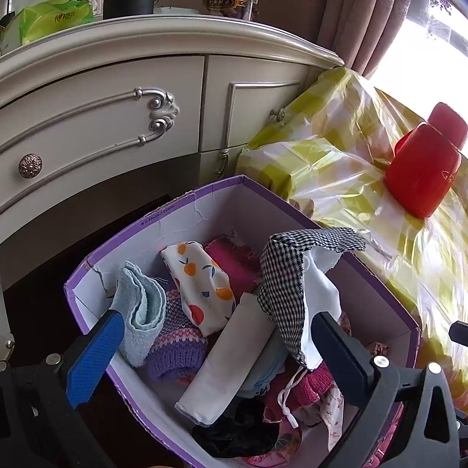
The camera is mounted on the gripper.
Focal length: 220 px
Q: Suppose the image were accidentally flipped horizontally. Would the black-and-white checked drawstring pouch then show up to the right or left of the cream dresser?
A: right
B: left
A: B
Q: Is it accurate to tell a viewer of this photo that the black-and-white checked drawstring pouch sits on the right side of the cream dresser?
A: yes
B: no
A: A
